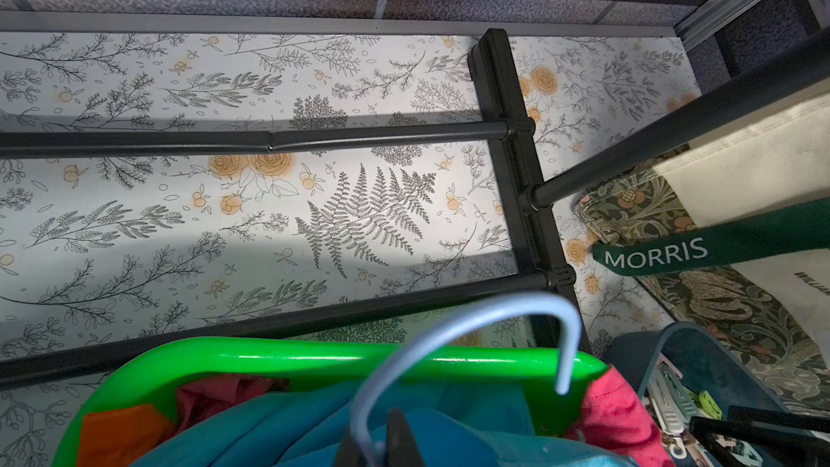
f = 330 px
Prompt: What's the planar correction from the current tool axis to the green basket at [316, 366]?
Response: left 35 mm, then down 72 mm

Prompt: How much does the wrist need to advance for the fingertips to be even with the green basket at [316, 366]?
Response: 87 mm

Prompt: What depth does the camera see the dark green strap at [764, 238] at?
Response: 280 mm

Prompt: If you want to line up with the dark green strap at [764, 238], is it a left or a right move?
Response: right

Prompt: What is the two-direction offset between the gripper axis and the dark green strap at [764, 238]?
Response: right 330 mm, then down 41 mm

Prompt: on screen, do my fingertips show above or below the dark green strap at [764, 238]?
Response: below

